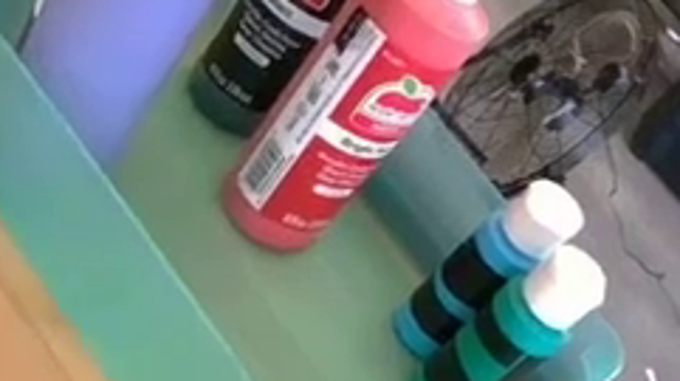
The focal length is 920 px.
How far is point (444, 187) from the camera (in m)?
0.45
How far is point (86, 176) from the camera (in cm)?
28.6
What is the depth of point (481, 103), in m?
2.03
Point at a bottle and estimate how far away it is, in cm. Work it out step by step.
Position in the image: (413, 26)
Opposite edges: (323, 41), (416, 120)
Apparent size = sqrt((416 - 323)**2 + (120 - 41)**2) = 122 px
True size ~ 4.6 cm
Depth = focal length * true size / apparent size = 920 * 4.6 / 122 = 34.7 cm
